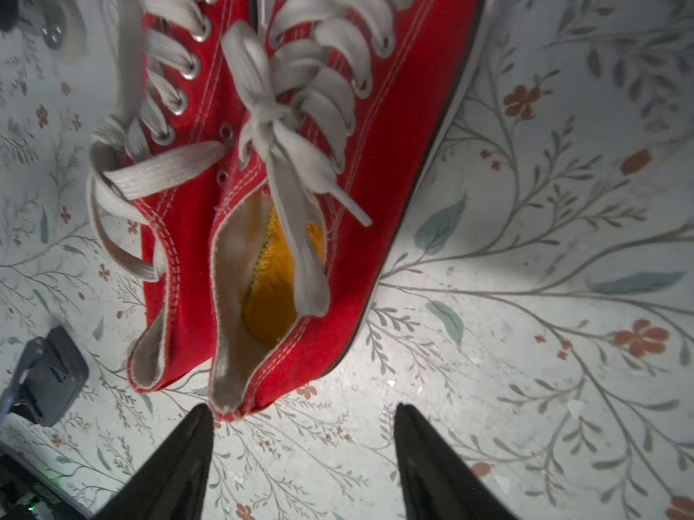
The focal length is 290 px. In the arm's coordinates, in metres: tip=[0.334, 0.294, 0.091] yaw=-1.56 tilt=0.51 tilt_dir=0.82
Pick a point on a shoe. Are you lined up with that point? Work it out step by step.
Shoe: pixel (171, 125)
Spot straight below the gripper: (349, 352)
Offset right in the picture ≈ -0.071 m
Offset up in the picture ≈ 0.098 m
Picture right, in the arm's axes = (cos(yaw), sin(yaw)) = (cos(-1.56), sin(-1.56)) = (0.011, -1.000)
Picture up, in the arm's axes = (-sin(yaw), cos(yaw)) = (1.000, 0.011)
Move = offset right · picture right + offset up · picture up = -0.071 · (0.011, -1.000) + 0.098 · (1.000, 0.011) = (0.097, 0.072) m
New position = tip + move = (0.334, 0.294) + (0.097, 0.072) = (0.431, 0.366) m
Distance to move = √(0.097² + 0.072²) = 0.121 m
Lined up (within 0.02 m)? 0.121 ≥ 0.02, so no
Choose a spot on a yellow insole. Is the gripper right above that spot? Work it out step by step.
Yellow insole: pixel (272, 269)
Spot straight below the gripper: (349, 352)
Offset right in the picture ≈ -0.034 m
Offset up in the picture ≈ 0.038 m
Picture right, in the arm's axes = (cos(yaw), sin(yaw)) = (cos(-1.56), sin(-1.56)) = (0.011, -1.000)
Picture up, in the arm's axes = (-sin(yaw), cos(yaw)) = (1.000, 0.011)
Move = offset right · picture right + offset up · picture up = -0.034 · (0.011, -1.000) + 0.038 · (1.000, 0.011) = (0.038, 0.034) m
New position = tip + move = (0.334, 0.294) + (0.038, 0.034) = (0.372, 0.328) m
Distance to move = √(0.038² + 0.034²) = 0.051 m
Lined up (within 0.02 m)? 0.051 ≥ 0.02, so no
